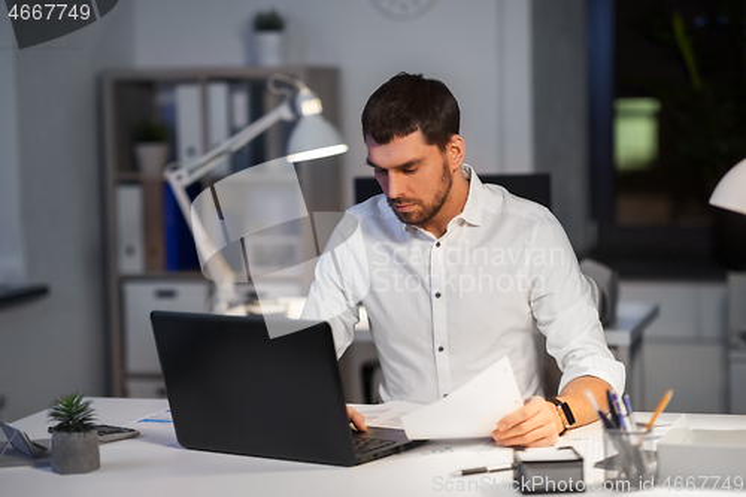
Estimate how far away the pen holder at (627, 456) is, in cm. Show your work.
Opposite edges: (627, 431), (627, 491)
Physical span parallel to the image plane ~ 9.4 cm
Span in pixels = 491 - 431 = 60 px
Focal length ~ 1730 px
Distance = focal length * physical span / span in pixels = 1730 * 9.4 / 60 = 271.0 cm
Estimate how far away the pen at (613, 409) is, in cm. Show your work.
Opposite edges: (610, 390), (618, 428)
Physical span parallel to the image plane ~ 6.1 cm
Span in pixels = sqrt((618 - 610)**2 + (428 - 390)**2) = 39 px
Distance = focal length * physical span / span in pixels = 1730 * 6.1 / 39 = 270.6 cm
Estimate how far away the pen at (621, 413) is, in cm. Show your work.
Opposite edges: (610, 390), (627, 431)
Physical span parallel to the image plane ~ 6.9 cm
Span in pixels = sqrt((627 - 610)**2 + (431 - 390)**2) = 44 px
Distance = focal length * physical span / span in pixels = 1730 * 6.9 / 44 = 271.3 cm
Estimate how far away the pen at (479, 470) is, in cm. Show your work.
Opposite edges: (453, 474), (513, 467)
Physical span parallel to the image plane ~ 9.6 cm
Span in pixels = sqrt((513 - 453)**2 + (474 - 467)**2) = 60 px
Distance = focal length * physical span / span in pixels = 1730 * 9.6 / 60 = 276.8 cm
